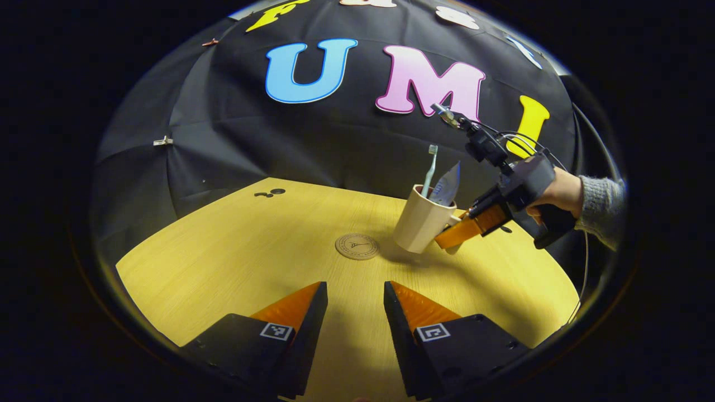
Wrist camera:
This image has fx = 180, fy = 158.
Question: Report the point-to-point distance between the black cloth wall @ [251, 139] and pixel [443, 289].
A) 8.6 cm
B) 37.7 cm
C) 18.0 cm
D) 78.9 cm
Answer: D

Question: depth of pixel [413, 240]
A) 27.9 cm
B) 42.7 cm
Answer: A

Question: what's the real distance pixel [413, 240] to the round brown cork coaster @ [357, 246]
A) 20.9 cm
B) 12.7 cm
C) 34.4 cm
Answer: B

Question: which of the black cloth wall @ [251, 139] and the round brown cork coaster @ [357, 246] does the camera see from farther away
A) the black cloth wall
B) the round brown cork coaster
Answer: A

